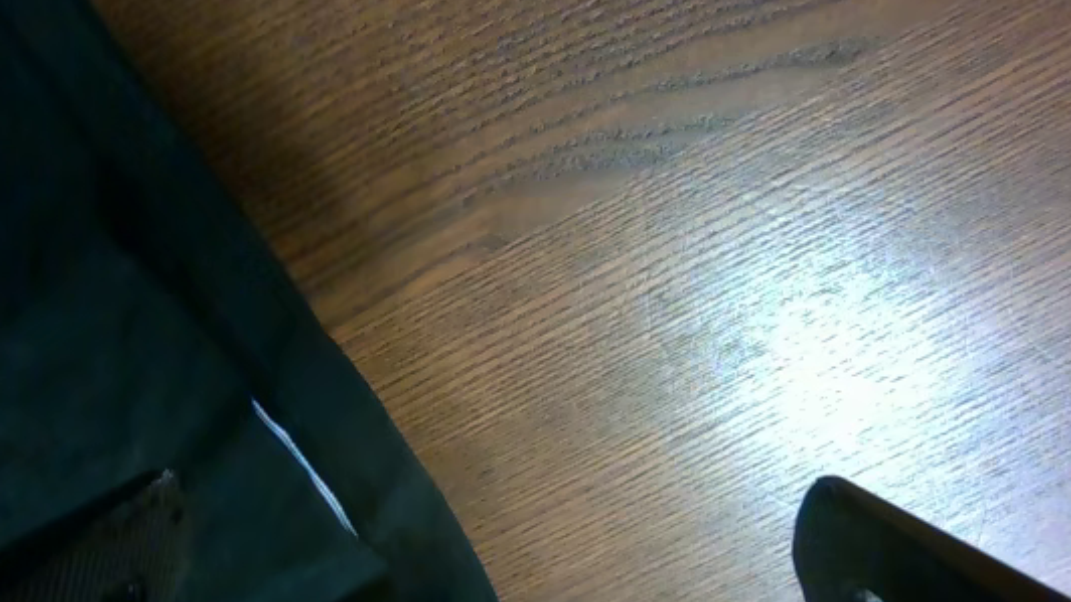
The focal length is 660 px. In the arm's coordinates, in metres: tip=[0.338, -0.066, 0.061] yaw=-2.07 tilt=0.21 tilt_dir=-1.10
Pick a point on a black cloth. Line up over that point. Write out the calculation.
Black cloth: pixel (83, 319)
Going straight down, the gripper lands at: (457, 335)
Offset right in the picture ≈ -0.090 m
Offset up in the picture ≈ 0.006 m
Picture right, in the arm's axes = (cos(yaw), sin(yaw)) = (cos(-2.07), sin(-2.07)) = (-0.479, -0.878)
Picture up, in the arm's axes = (-sin(yaw), cos(yaw)) = (0.878, -0.479)
Move = offset right × picture right + offset up × picture up = -0.090 × (-0.479, -0.878) + 0.006 × (0.878, -0.479) = (0.048, 0.076) m
Target = tip + move = (0.338, -0.066) + (0.048, 0.076) = (0.386, 0.010) m
Length of the move = √(0.048² + 0.076²) = 0.090 m
Lined up before the move (within 0.02 m)? 0.090 ≥ 0.02, so no
